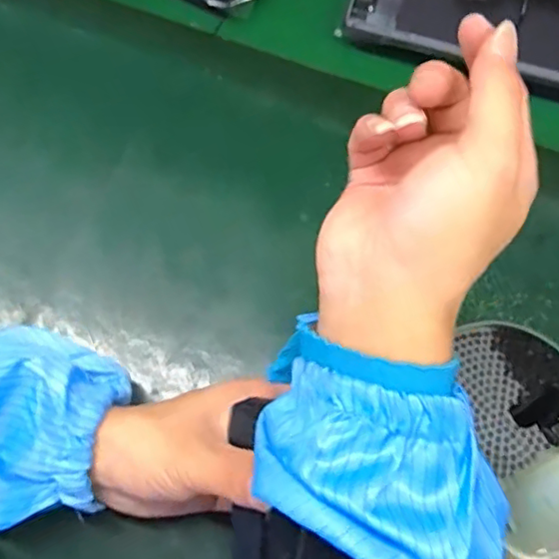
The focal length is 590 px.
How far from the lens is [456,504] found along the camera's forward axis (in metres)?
0.210

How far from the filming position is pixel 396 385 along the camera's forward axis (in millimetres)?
211

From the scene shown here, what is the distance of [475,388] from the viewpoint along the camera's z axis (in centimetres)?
37.5

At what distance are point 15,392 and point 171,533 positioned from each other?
125 millimetres

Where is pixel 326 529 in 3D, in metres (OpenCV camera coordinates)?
(0.016, 0.079, 0.207)

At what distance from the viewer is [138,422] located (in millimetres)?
299

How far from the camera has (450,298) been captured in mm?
209

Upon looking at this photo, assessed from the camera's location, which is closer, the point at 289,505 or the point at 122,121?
the point at 289,505

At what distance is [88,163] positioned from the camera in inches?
16.40

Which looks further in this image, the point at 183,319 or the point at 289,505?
the point at 183,319

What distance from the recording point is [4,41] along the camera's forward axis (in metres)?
0.437

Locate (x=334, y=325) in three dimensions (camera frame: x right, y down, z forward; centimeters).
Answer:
(2.1, 1.5, 22.2)

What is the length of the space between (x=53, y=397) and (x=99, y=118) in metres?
0.214

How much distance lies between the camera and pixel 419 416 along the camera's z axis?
21.0 cm

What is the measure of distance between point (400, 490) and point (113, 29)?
0.394 meters

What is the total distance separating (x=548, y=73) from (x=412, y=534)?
1.227 feet

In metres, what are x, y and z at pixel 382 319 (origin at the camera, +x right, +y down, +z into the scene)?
(0.037, 0.013, 0.213)

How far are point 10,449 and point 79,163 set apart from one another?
20.4cm

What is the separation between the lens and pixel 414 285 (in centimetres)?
20.8

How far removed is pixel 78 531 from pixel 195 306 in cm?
13.7
